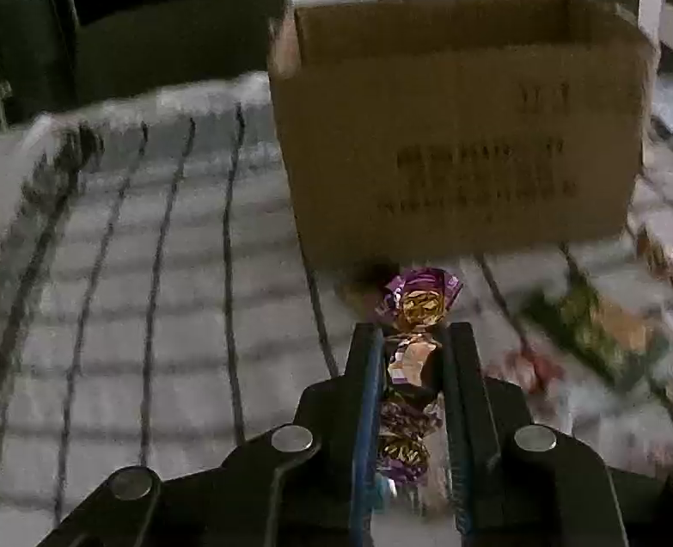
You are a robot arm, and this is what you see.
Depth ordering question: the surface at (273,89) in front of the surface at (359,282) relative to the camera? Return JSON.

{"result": true}

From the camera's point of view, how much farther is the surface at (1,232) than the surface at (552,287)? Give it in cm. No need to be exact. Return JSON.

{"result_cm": 17}

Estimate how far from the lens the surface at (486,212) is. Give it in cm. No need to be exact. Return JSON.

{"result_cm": 33}

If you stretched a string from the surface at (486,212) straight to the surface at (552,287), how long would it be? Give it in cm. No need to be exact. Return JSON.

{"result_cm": 6}

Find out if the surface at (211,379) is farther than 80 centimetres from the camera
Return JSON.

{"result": false}

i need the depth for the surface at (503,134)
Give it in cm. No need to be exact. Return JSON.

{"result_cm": 29}

